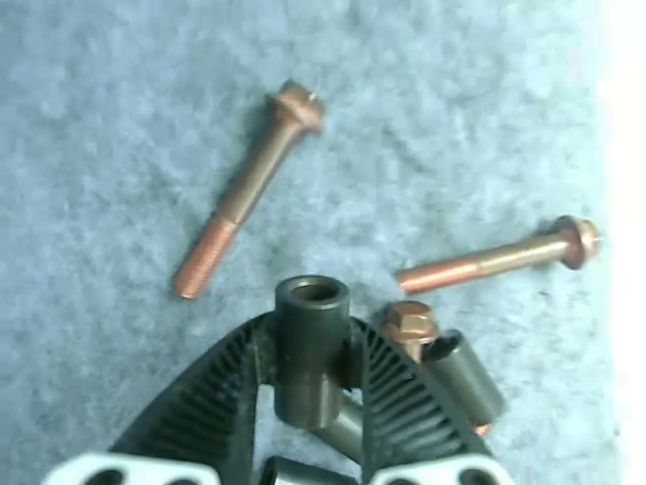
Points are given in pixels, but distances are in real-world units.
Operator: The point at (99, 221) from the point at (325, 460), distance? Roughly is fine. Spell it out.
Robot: twelve centimetres
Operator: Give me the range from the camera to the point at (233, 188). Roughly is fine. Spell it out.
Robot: fourteen centimetres
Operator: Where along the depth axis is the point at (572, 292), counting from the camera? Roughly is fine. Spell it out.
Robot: eighteen centimetres
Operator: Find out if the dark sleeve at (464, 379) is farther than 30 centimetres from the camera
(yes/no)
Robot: no
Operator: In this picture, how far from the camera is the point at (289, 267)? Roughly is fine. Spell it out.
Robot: sixteen centimetres
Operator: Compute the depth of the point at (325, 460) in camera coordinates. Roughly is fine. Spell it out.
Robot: seventeen centimetres
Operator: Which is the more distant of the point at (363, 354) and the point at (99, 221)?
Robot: the point at (99, 221)
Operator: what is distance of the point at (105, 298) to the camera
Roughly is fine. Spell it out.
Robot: fifteen centimetres
